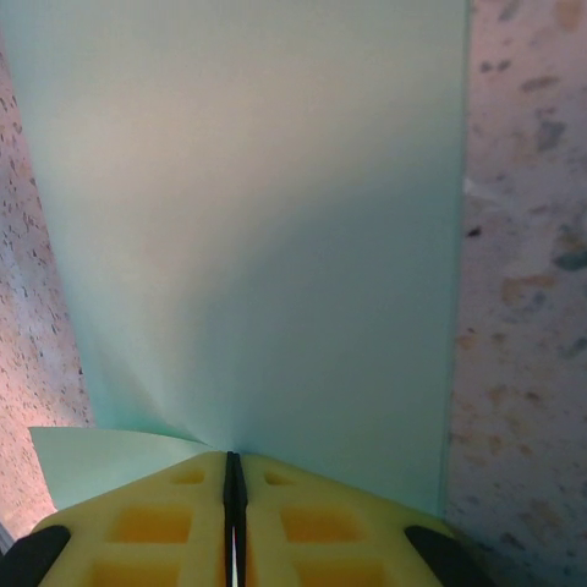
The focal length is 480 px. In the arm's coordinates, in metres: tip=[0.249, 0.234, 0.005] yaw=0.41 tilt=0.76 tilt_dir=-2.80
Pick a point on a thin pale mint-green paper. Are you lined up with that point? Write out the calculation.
Thin pale mint-green paper: pixel (247, 159)
Spot straight below the gripper: (243, 471)
Offset right in the picture: about 0.002 m
Offset up in the picture: about 0.060 m
Picture right, in the arm's axes = (cos(yaw), sin(yaw)) = (cos(0.41), sin(0.41)) = (0.917, 0.399)
Picture up, in the arm's axes = (-sin(yaw), cos(yaw)) = (-0.399, 0.917)
Move = offset right * picture right + offset up * picture up = 0.002 * (0.917, 0.399) + 0.060 * (-0.399, 0.917) = (-0.022, 0.056) m
Target = tip + move = (0.249, 0.234) + (-0.022, 0.056) = (0.227, 0.290) m
Length of the move = sqrt((-0.022)^2 + 0.056^2) = 0.060 m
Lined up (within 0.02 m)? 0.060 >= 0.02, so no
